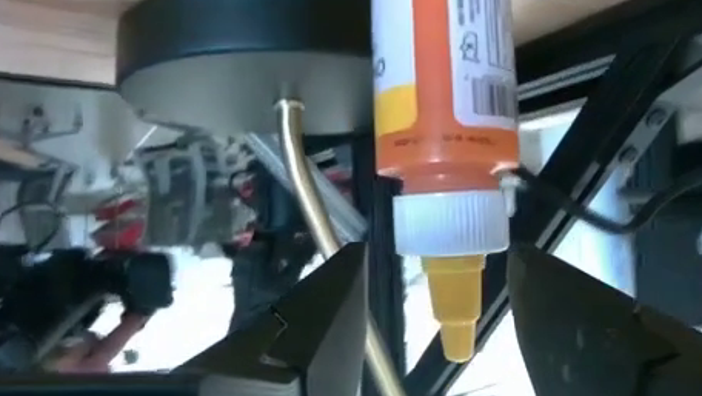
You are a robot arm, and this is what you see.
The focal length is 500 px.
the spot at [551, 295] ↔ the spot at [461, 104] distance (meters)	0.05
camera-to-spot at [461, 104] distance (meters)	0.11
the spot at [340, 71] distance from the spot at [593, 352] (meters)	0.16
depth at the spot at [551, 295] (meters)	0.08
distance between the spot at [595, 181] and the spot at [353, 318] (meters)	0.17
